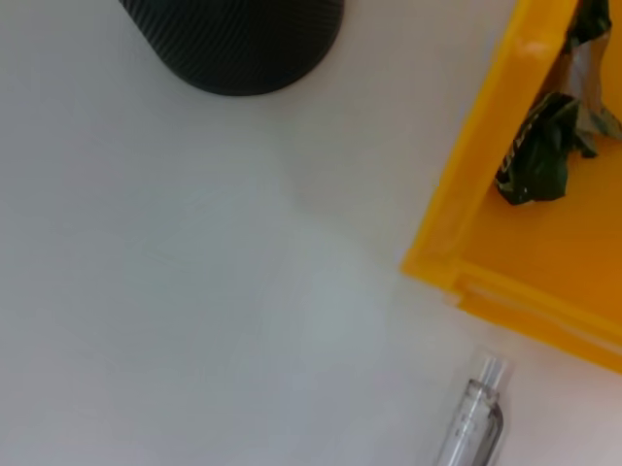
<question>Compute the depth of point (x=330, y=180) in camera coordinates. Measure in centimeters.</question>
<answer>about 22.0 centimeters</answer>
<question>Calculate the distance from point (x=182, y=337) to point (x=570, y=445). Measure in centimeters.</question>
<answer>about 13.8 centimeters</answer>
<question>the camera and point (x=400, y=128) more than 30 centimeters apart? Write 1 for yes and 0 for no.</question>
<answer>0</answer>
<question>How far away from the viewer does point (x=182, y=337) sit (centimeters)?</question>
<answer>about 21.3 centimeters</answer>
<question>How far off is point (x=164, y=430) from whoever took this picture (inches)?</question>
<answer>about 8.2 inches</answer>
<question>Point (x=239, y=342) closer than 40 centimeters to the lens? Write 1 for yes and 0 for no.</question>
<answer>1</answer>
